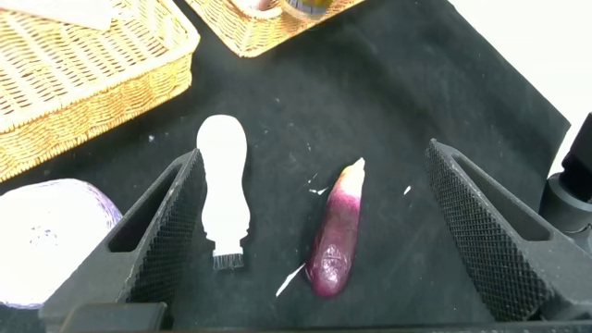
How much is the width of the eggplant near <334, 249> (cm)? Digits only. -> 3.4
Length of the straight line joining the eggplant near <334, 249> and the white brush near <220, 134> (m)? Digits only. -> 0.157
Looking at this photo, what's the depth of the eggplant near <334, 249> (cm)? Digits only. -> 27.7
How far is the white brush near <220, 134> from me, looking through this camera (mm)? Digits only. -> 300
